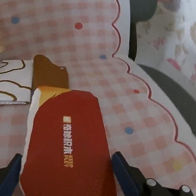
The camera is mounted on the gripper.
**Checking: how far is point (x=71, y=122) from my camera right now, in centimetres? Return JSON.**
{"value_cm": 12.7}

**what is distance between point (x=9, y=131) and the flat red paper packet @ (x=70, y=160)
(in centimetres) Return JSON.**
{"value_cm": 7.3}

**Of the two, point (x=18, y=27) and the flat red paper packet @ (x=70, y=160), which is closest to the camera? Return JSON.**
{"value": "flat red paper packet @ (x=70, y=160)"}

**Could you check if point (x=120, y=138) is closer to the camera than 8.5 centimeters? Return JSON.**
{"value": false}

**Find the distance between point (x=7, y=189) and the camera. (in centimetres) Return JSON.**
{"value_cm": 5.6}

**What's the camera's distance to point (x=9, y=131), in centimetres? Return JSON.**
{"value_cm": 11.5}

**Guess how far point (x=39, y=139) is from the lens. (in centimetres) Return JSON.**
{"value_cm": 10.2}

